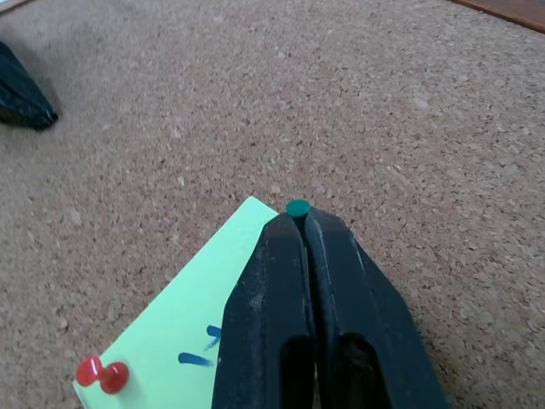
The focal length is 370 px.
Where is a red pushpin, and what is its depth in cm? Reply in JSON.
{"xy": [113, 376], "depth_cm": 9.9}
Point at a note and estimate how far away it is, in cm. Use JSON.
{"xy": [167, 348], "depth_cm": 10.3}
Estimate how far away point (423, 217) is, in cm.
11.3
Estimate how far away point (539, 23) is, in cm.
15.1
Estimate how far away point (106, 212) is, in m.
0.136
